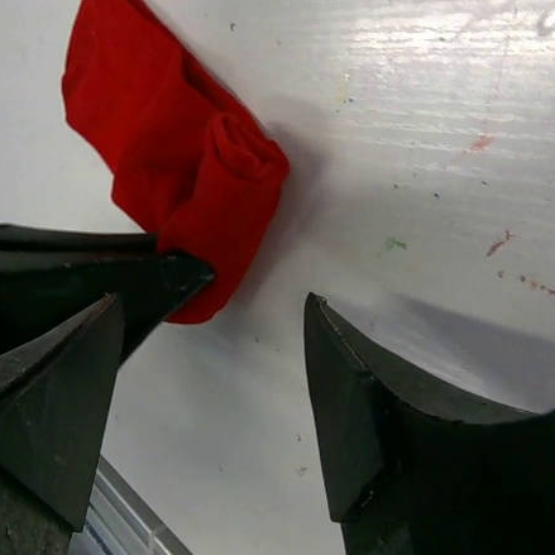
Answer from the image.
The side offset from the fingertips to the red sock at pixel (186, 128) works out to 13 mm left.
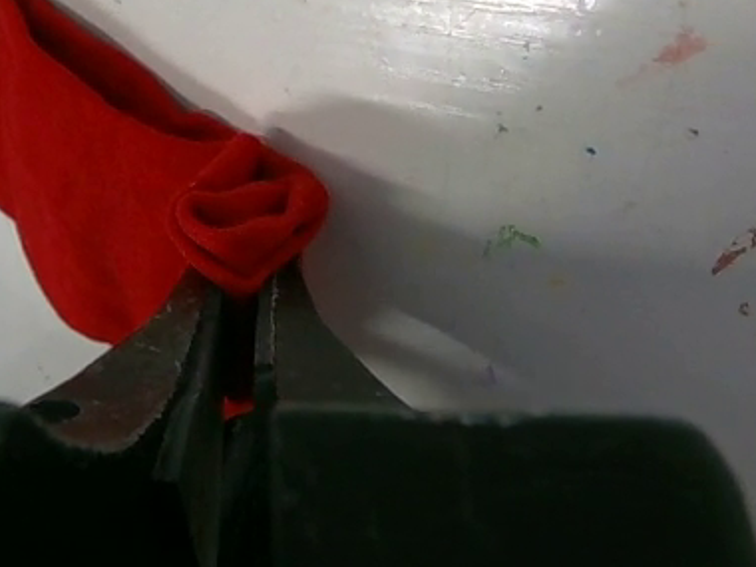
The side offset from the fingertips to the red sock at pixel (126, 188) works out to 28 mm left.
